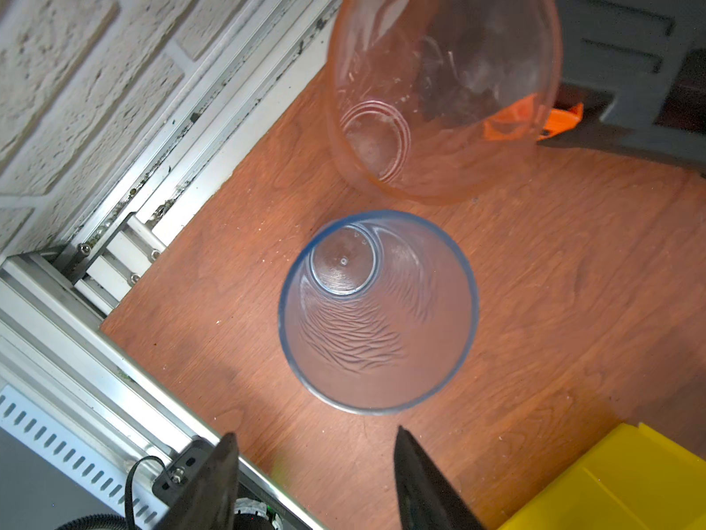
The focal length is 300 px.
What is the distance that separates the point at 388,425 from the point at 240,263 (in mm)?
205

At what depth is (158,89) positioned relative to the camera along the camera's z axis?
0.750 feet

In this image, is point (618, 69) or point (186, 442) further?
point (186, 442)

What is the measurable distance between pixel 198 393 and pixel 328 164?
0.744 ft

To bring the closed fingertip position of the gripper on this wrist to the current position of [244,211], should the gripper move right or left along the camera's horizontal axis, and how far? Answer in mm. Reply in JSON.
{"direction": "left", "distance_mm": 80}

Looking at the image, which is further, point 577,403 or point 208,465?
point 577,403

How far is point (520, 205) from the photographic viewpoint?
0.275 meters

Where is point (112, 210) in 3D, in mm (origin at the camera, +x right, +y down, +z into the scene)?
(-237, -51, 268)

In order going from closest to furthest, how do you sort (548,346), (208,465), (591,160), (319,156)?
(208,465)
(319,156)
(591,160)
(548,346)

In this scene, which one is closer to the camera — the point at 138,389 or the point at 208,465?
the point at 208,465

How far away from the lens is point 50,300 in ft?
0.746

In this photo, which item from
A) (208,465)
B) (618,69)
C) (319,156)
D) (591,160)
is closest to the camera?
(208,465)

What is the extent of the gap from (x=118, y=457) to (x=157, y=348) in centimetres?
11.3

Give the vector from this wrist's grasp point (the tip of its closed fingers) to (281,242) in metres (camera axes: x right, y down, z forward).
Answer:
(-0.051, -0.072, 0.159)

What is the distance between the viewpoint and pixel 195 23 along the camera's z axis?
214 millimetres

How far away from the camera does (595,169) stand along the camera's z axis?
27.9 centimetres

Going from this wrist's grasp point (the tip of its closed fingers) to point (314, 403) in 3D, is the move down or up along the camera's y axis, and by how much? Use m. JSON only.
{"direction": "down", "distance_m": 0.070}

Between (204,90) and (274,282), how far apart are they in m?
0.178

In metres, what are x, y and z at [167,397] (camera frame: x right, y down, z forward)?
(-0.176, 0.117, 0.257)

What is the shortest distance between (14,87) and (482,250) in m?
0.326

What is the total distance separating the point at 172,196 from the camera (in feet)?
0.827

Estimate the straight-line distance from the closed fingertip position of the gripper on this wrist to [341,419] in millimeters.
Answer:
213

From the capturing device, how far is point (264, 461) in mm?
282

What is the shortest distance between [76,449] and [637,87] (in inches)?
19.38

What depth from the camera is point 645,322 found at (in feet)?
1.027

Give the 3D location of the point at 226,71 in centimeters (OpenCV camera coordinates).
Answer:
(-11.6, -16.3, 26.4)

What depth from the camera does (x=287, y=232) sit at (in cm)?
25.0
